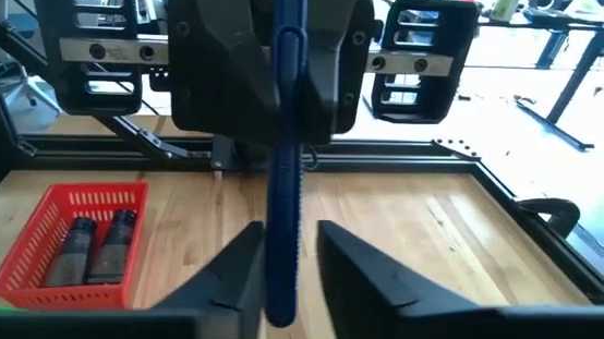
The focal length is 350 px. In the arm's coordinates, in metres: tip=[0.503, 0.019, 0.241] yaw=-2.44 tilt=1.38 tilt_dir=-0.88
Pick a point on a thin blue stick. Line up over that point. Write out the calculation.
Thin blue stick: pixel (285, 176)
Where the gripper would land: (296, 231)
Error right in the picture ≈ -0.005 m
Error up in the picture ≈ -0.003 m
Picture right, in the arm's axes = (cos(yaw), sin(yaw)) = (cos(-2.44), sin(-2.44)) = (-0.764, -0.645)
Picture up, in the arm's axes = (-sin(yaw), cos(yaw)) = (0.645, -0.764)
Move = error right × picture right + error up × picture up = -0.005 × (-0.764, -0.645) + (-0.003) × (0.645, -0.764) = (0.002, 0.006) m
Goal = tip + move = (0.503, 0.019) + (0.002, 0.006) = (0.505, 0.025) m
Length of the move = √(0.002² + 0.006²) = 0.006 m
Already lined up (within 0.02 m)? 0.006 < 0.02, so yes
